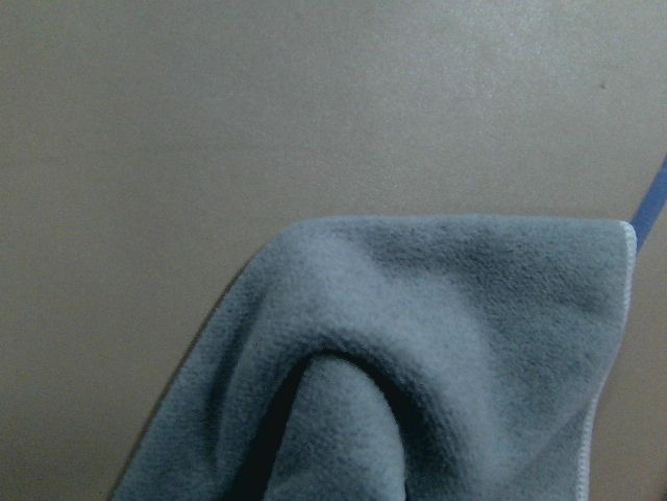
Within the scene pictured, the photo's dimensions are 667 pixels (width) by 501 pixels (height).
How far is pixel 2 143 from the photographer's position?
16.5 cm

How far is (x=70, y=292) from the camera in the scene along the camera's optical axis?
0.168 metres

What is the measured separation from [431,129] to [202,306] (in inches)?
4.30

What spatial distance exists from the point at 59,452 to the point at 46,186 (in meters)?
0.093

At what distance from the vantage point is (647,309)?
0.200 metres

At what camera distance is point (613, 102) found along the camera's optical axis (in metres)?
0.198

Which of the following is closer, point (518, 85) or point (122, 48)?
point (122, 48)

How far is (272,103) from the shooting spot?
0.583 feet

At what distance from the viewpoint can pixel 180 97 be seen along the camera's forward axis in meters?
0.173

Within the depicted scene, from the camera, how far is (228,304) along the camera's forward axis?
0.173 meters

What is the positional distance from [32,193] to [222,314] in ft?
0.254

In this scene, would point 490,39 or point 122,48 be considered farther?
point 490,39

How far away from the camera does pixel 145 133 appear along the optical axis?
6.75 inches

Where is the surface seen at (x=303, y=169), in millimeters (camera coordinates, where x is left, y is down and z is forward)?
(12, -30, 179)

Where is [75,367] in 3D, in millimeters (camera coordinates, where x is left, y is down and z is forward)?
(91, 42, 168)

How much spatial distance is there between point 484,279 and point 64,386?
155 mm

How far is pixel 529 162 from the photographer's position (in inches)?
7.58

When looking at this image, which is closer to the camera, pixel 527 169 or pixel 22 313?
pixel 22 313

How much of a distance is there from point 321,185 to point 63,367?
0.367 feet

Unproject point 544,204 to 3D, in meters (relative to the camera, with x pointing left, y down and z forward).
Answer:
(-0.084, -0.018, 0.193)

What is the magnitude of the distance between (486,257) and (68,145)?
6.09 inches
